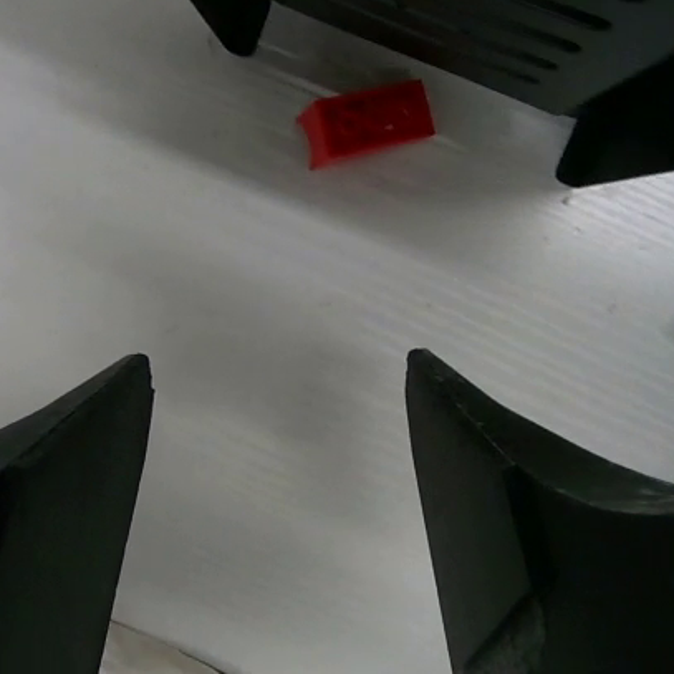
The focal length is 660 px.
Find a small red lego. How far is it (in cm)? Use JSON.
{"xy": [365, 123], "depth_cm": 17.5}
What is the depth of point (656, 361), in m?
0.19
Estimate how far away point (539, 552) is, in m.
0.07
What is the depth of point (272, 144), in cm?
19.0
